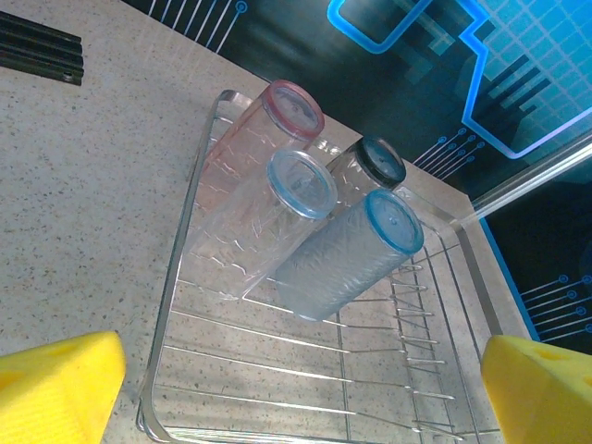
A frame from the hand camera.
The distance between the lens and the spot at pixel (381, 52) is 61.7cm.
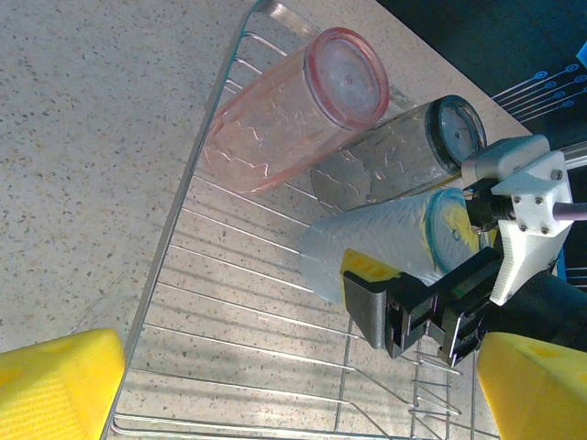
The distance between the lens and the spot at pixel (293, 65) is 20.5cm.
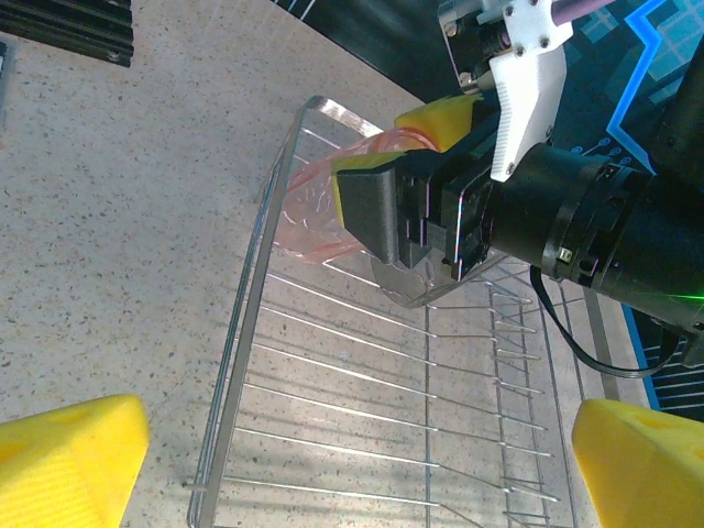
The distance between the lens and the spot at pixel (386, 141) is 26.3cm.
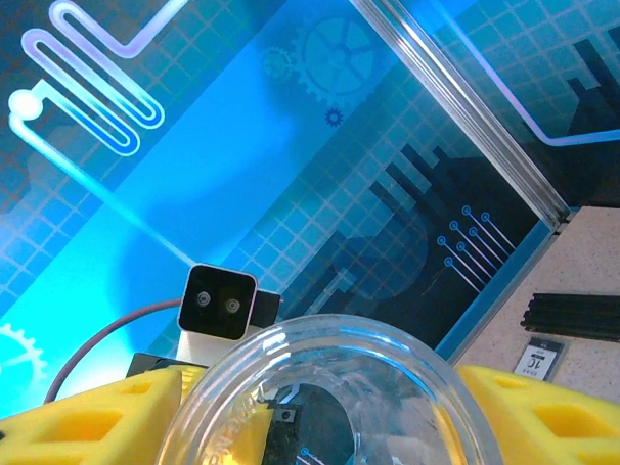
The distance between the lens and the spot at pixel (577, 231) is 66.6cm.
